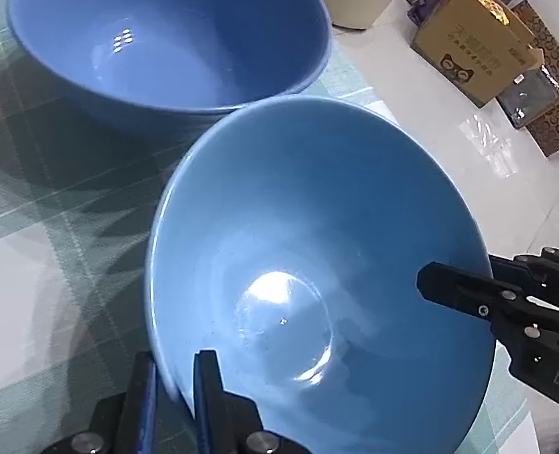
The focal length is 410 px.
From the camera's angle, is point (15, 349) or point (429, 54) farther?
point (429, 54)

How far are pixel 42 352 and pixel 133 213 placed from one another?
91 mm

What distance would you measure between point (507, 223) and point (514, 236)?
0.150 ft

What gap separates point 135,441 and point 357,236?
16.9 cm

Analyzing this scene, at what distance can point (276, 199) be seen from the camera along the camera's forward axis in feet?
0.657

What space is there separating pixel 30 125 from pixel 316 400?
0.225 metres

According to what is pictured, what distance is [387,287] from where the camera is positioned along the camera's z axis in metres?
0.220

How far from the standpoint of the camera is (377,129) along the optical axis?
7.33 inches

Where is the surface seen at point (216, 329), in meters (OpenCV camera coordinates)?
(-0.028, 0.046, 0.180)

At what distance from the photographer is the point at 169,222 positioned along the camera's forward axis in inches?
5.42

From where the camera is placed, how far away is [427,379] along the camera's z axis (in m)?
0.187

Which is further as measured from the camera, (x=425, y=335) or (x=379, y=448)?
(x=425, y=335)

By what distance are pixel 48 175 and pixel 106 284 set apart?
0.239 ft

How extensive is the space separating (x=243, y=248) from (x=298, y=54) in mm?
112

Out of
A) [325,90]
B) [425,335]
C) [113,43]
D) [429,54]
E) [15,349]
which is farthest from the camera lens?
[429,54]

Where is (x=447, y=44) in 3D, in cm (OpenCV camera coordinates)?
(54.2, -54.6, 108.6)

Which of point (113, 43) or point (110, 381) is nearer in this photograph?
point (110, 381)

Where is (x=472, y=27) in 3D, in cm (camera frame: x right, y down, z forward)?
(59.4, -56.7, 98.8)

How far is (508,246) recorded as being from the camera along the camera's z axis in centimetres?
104.6

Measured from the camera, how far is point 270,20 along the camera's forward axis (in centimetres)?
23.2

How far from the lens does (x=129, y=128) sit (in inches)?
7.12

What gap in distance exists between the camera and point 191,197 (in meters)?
0.152

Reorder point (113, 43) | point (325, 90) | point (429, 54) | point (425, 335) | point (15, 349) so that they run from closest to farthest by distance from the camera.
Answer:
point (15, 349)
point (425, 335)
point (113, 43)
point (325, 90)
point (429, 54)
